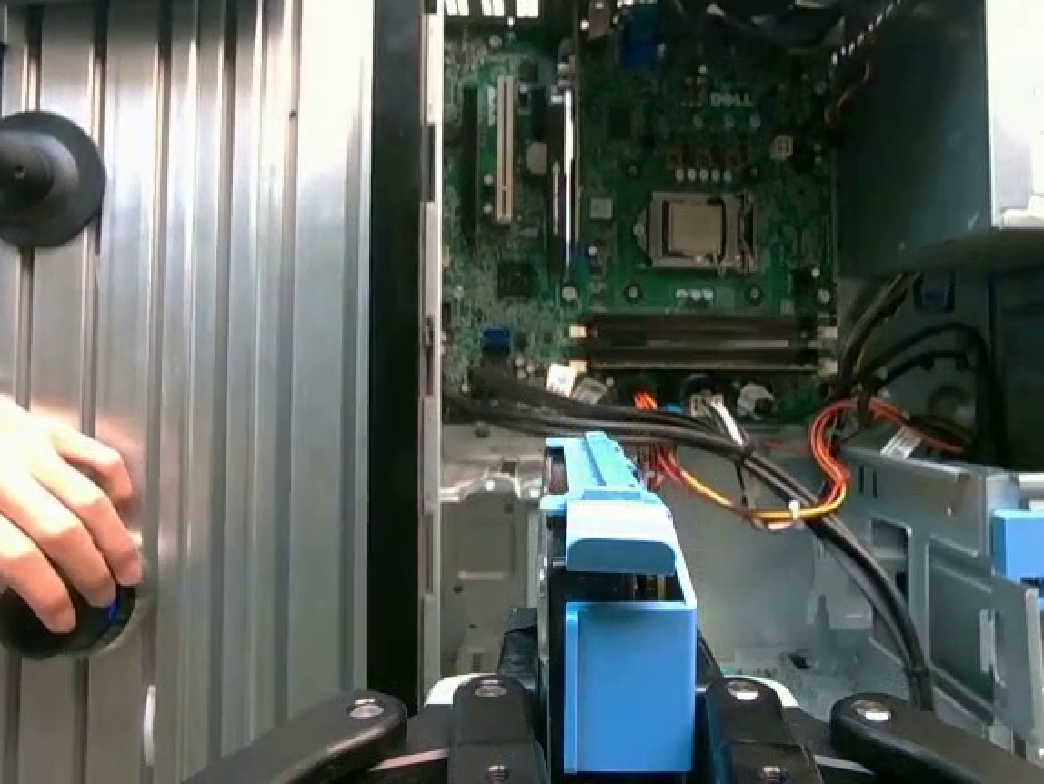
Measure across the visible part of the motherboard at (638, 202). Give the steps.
Physical size ≈ 21.4 cm
Edge pixels: (637, 377), (641, 12)
Size in pixels = √((641 − 637)² + (377 − 12)²) = 365 px
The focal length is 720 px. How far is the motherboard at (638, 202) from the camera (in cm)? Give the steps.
Distance = focal length × physical size / size in pixels = 720 × 21.4 / 365 = 42.2 cm
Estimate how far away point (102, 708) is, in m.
0.429
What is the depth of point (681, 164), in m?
0.435
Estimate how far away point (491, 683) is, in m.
0.112
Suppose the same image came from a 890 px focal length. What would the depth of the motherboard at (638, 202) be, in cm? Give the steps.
Distance = focal length × physical size / size in pixels = 890 × 21.4 / 365 = 52.2 cm
